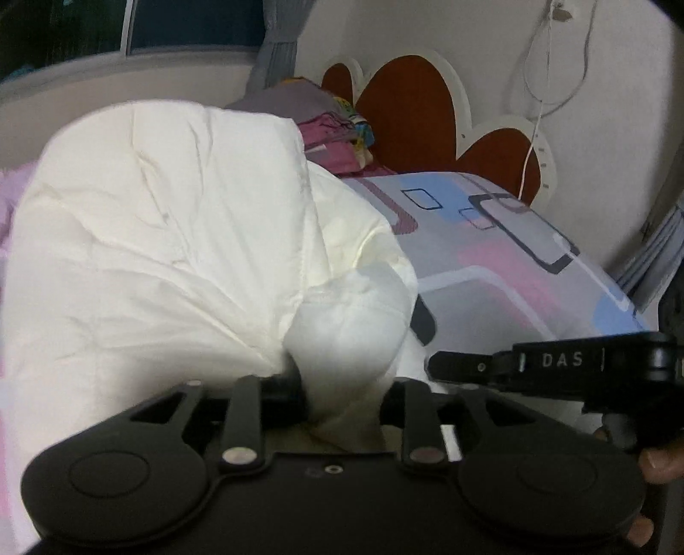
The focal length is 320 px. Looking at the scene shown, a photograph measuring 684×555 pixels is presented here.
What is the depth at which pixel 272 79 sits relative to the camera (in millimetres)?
1310

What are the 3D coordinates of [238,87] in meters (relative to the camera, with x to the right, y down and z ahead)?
(-0.522, -1.042, 1.310)

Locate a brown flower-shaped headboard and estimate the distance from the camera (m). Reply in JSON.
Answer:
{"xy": [410, 112], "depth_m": 1.101}

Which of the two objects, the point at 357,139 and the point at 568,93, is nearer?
the point at 568,93

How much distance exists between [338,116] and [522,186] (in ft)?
2.37

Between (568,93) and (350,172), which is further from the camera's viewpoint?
(350,172)

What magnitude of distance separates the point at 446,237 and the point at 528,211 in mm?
367

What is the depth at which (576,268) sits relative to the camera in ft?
1.53

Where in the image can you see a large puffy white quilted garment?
[170,239]

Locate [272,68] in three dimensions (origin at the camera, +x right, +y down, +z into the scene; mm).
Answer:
(-342, -1115, 1270)

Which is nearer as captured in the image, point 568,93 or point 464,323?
point 464,323

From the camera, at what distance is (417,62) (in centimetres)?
100.3

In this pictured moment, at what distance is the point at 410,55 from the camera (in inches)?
39.80

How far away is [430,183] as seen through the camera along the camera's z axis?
549mm

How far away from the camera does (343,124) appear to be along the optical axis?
109.5 cm

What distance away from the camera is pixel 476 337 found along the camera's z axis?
0.892 ft

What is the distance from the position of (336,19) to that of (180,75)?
0.88m

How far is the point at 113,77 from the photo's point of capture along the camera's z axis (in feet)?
2.95

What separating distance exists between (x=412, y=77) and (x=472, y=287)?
1134mm
